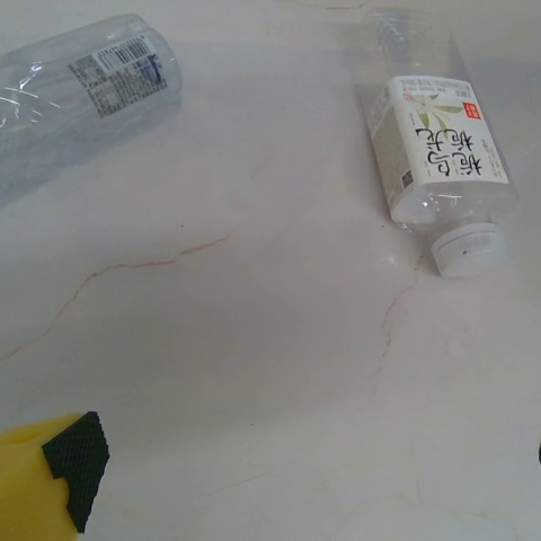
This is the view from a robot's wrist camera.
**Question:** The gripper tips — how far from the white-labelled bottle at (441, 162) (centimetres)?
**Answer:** 19.9 cm, roughly.

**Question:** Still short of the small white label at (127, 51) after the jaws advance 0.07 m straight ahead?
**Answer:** yes

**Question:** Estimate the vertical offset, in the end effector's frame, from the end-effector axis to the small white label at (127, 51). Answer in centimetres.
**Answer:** The gripper should go 7.5 cm up.

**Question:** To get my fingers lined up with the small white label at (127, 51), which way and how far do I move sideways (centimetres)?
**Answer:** Best guess: 9.5 cm to the left.

